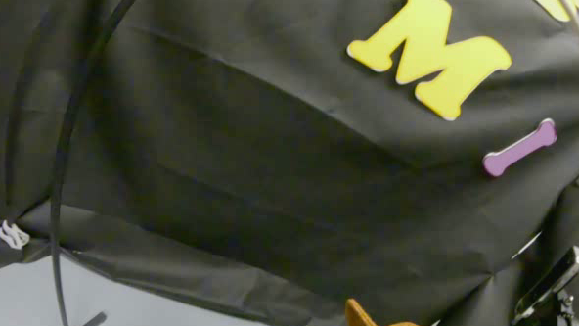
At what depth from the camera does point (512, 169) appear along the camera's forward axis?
72.6 centimetres

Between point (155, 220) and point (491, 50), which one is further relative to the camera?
point (155, 220)

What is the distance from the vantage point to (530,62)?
0.606 m

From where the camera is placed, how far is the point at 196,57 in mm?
624

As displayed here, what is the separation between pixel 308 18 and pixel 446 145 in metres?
0.462

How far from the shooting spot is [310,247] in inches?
33.82

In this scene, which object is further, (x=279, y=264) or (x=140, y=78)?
(x=279, y=264)

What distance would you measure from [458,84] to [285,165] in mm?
461

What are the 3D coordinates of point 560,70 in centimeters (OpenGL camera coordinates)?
(70.6, 37.6, -60.4)

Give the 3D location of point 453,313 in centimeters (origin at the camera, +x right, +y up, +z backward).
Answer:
(55.8, -55.6, -83.8)

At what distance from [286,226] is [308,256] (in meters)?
0.145

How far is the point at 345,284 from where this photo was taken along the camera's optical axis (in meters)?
0.925

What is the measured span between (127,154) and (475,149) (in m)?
0.868

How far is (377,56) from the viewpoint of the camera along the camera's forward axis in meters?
0.630

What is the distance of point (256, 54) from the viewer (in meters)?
0.629

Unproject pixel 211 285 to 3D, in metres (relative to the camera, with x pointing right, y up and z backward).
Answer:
(-0.280, -0.454, -0.975)

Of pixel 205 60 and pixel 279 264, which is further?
pixel 279 264

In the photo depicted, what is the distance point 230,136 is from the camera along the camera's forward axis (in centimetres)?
70.7

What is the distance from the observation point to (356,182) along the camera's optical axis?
757 millimetres

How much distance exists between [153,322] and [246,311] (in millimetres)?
366

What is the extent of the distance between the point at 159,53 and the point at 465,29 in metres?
0.662
